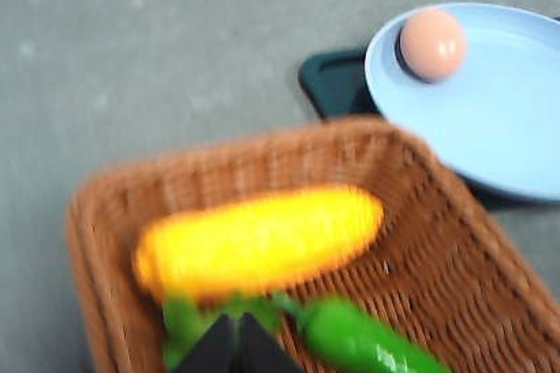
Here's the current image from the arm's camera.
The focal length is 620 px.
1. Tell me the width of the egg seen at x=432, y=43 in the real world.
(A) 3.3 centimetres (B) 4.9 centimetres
B
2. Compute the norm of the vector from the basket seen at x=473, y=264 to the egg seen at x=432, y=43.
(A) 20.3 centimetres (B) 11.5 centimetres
A
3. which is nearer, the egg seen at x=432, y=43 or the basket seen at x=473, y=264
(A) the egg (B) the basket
B
